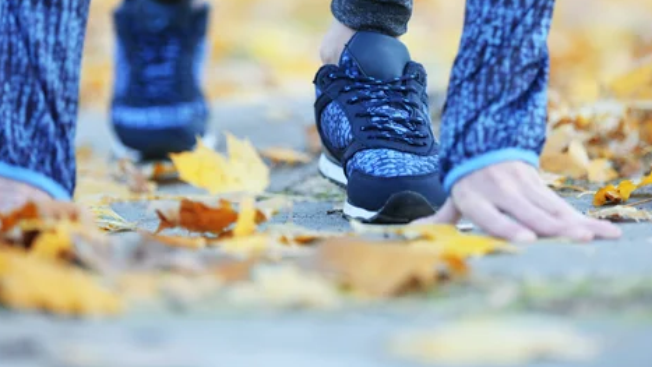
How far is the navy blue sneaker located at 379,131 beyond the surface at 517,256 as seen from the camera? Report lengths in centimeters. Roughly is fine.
About 26 cm
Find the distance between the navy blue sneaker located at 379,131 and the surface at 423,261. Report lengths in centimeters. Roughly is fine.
About 33 cm
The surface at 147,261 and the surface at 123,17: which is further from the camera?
The surface at 123,17
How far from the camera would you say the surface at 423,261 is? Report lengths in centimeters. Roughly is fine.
About 94 cm
